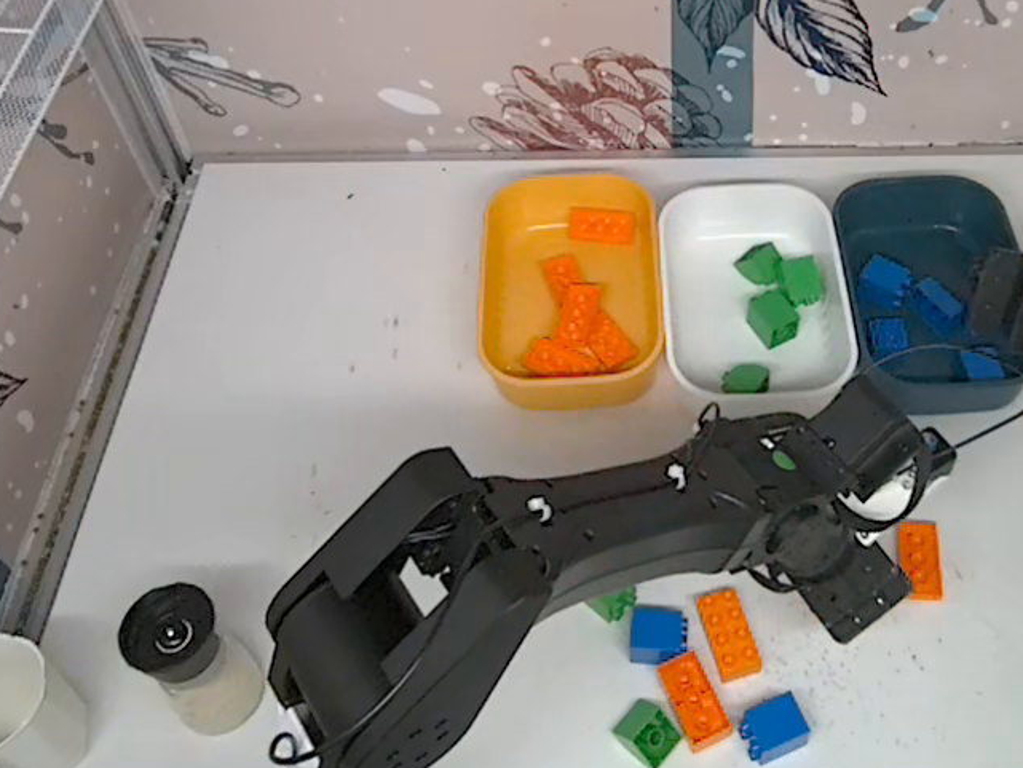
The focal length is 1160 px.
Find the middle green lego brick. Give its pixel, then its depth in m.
(803, 277), 1.096 m
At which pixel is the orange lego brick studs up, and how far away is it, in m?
(728, 628), 0.885 m
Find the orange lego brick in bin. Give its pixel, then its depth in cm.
(588, 224), 115.5 cm
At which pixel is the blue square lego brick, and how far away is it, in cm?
(880, 277), 109.3 cm
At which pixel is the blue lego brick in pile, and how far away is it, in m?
(650, 625), 0.895 m
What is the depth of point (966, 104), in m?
1.228
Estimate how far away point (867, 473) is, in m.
0.729
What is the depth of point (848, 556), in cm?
79.4
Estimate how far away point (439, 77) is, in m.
1.211
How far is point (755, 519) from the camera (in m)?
0.637
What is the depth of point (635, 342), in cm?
107.9
